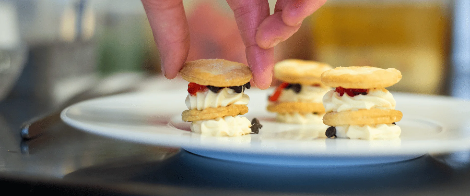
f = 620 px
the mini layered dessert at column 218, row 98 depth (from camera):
394 mm.
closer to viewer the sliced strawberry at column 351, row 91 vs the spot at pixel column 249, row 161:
The spot at pixel column 249, row 161.
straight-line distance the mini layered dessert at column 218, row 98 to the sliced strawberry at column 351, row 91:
85 mm.
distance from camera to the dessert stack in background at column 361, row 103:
388 mm.
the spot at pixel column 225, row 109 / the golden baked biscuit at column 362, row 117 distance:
86 mm.
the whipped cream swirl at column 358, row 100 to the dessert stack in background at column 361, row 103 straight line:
2 mm.
